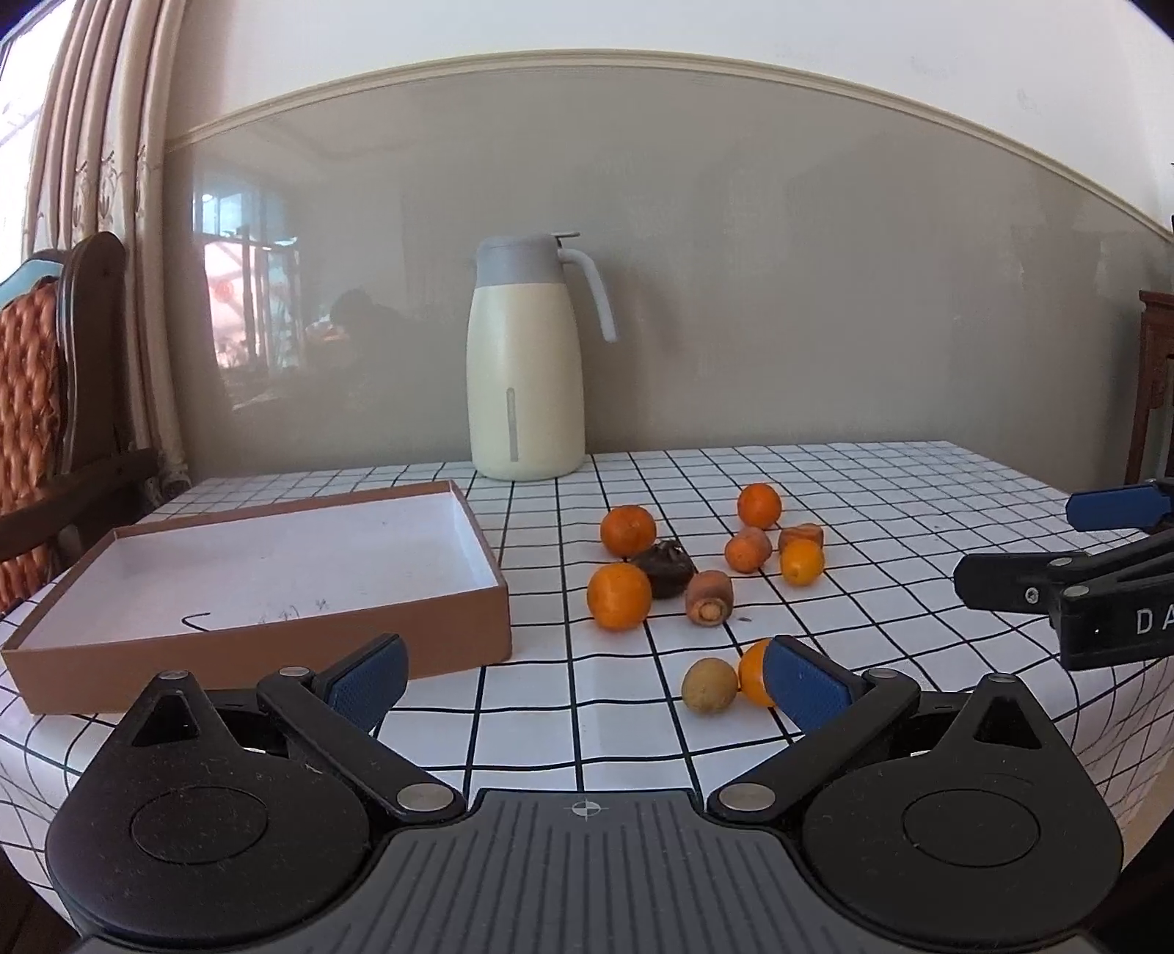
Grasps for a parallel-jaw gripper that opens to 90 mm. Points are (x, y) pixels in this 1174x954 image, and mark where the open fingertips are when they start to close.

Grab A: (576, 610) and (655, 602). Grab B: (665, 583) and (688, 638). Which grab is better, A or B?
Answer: A

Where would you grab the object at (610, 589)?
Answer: [[558, 613], [677, 607]]

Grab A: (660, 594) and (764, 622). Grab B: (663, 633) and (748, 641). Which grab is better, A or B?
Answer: A

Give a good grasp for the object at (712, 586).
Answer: [[668, 607], [747, 612]]

